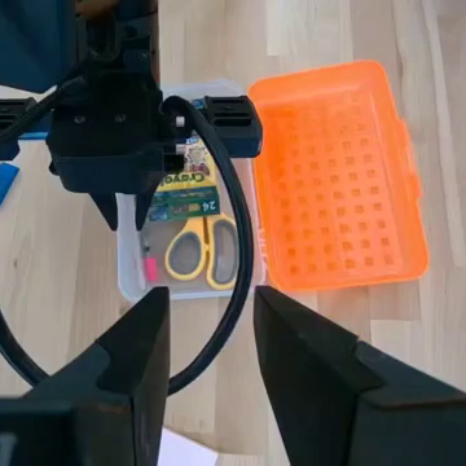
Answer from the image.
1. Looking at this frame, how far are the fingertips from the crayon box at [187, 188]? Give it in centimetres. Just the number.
28.6
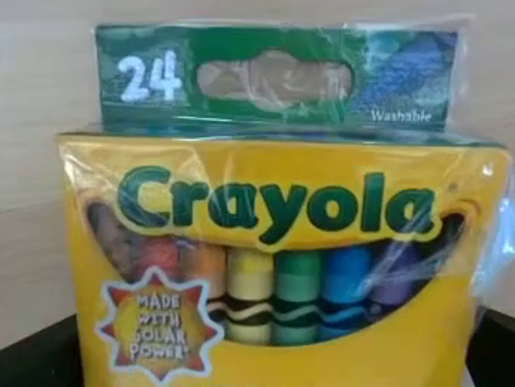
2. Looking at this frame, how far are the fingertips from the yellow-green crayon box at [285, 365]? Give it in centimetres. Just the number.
2.9
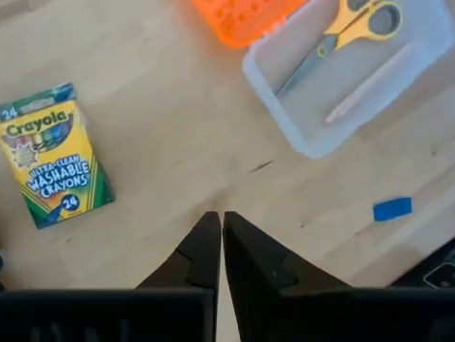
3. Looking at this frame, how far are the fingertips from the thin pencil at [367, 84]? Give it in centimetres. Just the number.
32.0
